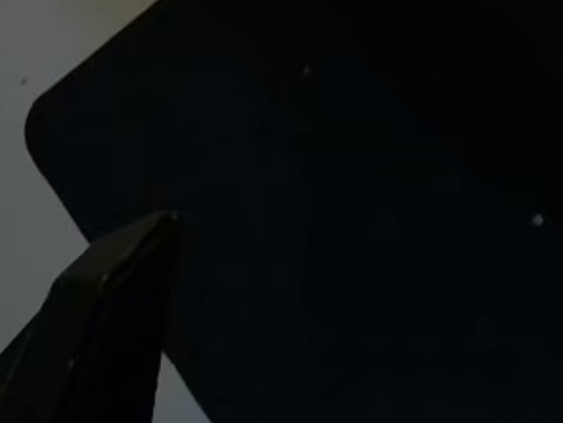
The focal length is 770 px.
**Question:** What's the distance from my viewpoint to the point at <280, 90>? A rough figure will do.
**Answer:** 680 mm

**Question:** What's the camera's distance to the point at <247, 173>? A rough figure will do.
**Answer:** 692 mm

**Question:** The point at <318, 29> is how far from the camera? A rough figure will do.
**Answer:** 668 mm

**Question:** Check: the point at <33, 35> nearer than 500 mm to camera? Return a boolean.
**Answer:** false

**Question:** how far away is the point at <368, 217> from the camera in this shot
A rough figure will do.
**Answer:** 679 mm

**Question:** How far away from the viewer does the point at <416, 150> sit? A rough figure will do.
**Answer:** 664 mm

